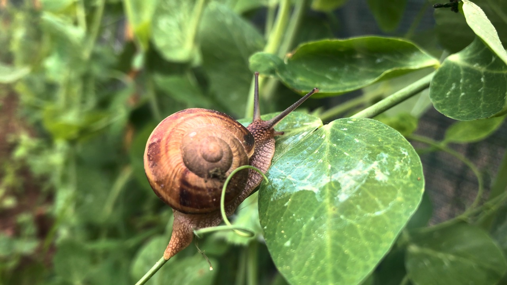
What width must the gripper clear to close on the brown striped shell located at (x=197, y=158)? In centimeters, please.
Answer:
Best guess: 3.0 centimeters.
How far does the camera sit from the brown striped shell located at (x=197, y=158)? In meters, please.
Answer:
It's about 0.101 meters away.
